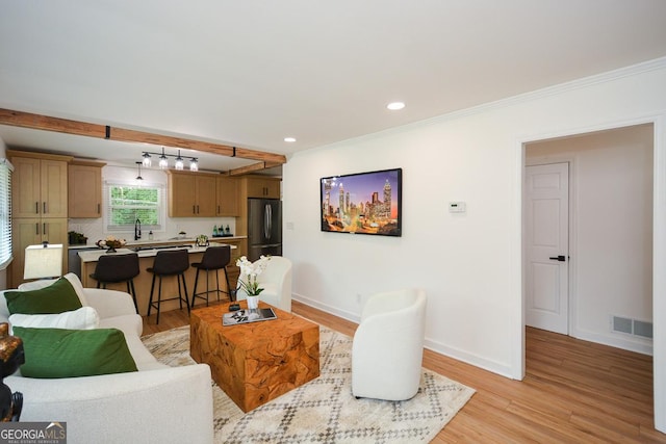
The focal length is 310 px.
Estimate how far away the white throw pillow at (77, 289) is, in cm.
271.9
